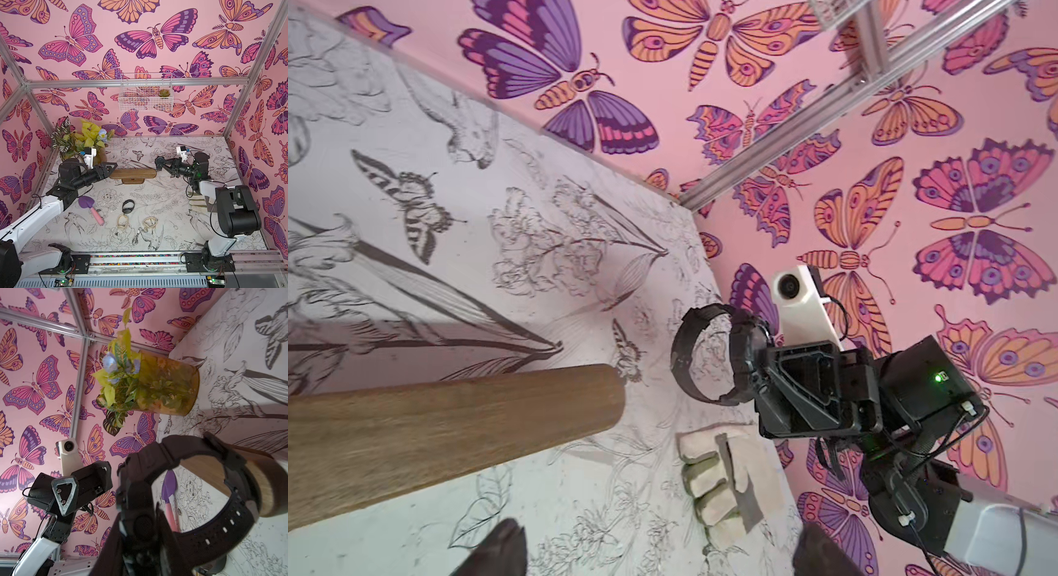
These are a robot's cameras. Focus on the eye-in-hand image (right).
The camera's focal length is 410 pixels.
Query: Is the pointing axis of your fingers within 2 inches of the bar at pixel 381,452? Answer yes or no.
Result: No
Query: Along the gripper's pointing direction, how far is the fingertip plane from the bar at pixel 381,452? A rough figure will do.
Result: 3 inches
